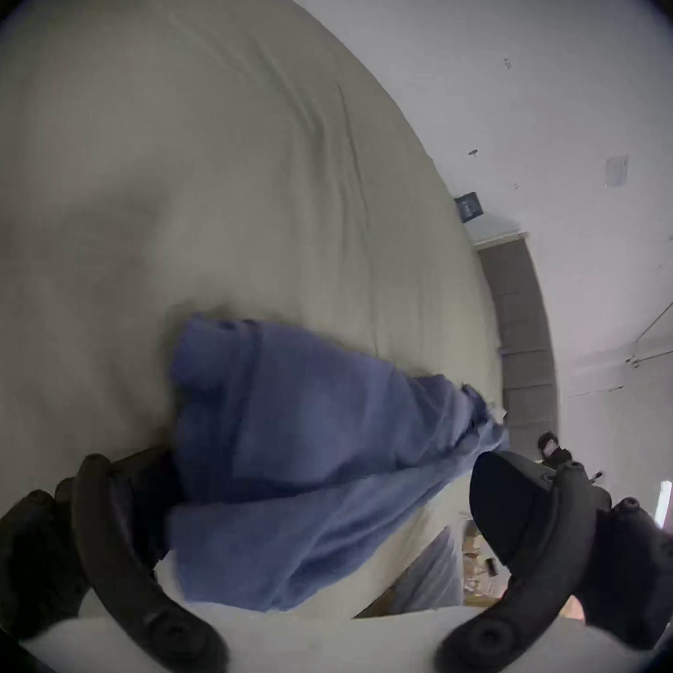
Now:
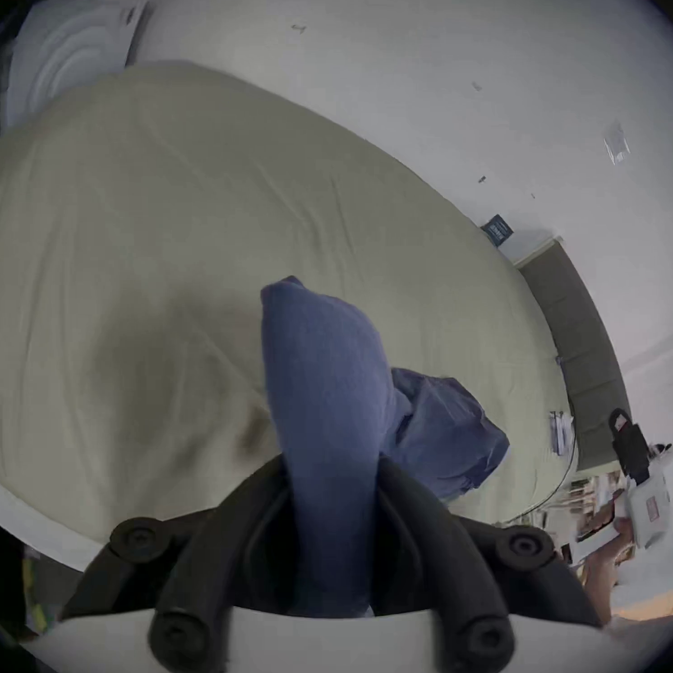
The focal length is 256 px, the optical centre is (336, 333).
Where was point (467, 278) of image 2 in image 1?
[444, 247]
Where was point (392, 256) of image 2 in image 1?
[383, 194]
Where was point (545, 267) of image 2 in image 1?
[504, 257]
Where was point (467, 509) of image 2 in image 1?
[419, 518]
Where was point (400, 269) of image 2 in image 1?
[390, 212]
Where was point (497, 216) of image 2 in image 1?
[473, 194]
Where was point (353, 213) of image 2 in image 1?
[346, 125]
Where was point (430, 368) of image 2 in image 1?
[409, 352]
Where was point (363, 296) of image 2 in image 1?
[347, 234]
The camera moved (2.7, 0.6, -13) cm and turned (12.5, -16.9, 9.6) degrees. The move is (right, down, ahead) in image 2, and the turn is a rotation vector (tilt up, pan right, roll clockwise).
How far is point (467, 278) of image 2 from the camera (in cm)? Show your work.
In image 1: (444, 247)
Lens distortion: too large to triangulate
Depth by eye: about 60.5 cm
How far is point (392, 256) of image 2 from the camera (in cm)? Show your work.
In image 1: (383, 194)
Lens distortion: too large to triangulate
Depth by eye: about 43.8 cm
